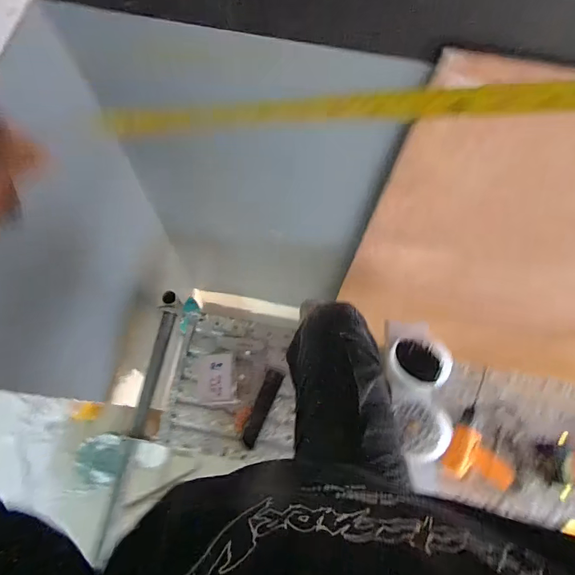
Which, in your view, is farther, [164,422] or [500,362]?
[500,362]

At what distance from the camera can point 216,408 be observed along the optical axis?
1.086m

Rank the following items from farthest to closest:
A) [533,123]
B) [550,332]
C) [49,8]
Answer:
[550,332] > [533,123] > [49,8]

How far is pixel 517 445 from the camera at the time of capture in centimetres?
111.3

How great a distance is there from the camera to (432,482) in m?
1.031

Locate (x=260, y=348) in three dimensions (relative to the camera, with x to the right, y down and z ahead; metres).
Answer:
(-0.080, 0.180, 1.181)

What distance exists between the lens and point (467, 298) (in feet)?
3.998

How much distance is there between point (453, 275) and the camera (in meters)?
1.145

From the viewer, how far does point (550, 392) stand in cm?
117.2

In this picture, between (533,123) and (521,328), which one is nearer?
(533,123)

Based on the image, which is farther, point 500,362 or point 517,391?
point 500,362

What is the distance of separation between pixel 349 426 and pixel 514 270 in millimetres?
754

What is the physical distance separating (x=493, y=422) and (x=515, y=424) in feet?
0.217

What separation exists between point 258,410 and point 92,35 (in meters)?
0.910

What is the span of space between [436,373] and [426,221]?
0.462m

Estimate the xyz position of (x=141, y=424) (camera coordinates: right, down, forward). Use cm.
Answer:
(-41.9, 39.2, 114.5)

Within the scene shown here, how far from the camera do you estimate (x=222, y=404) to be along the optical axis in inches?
42.44

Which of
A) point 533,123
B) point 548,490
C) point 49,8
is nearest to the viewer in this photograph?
point 49,8

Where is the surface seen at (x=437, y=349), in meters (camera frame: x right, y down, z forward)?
(0.429, 0.177, 1.137)

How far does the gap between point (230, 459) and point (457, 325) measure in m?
0.823

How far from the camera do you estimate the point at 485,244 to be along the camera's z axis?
0.981 metres

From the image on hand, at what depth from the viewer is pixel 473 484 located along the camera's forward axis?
1.043 meters

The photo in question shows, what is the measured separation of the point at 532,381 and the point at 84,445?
248.7 centimetres
